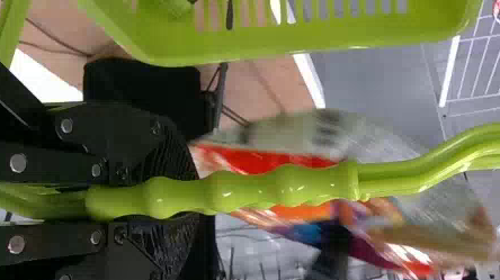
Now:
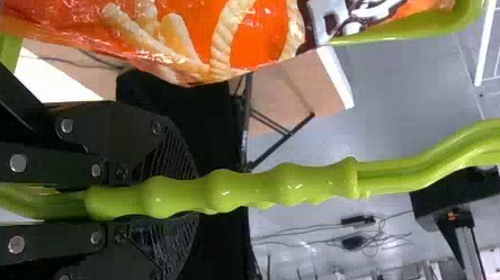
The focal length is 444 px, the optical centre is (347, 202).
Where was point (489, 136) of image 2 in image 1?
moved
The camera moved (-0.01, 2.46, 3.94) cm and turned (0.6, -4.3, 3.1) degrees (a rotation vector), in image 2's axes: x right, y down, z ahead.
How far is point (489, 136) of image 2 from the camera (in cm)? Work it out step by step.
Match in image 1: it moved, so can't triangulate
Depth ≈ 16.4 cm
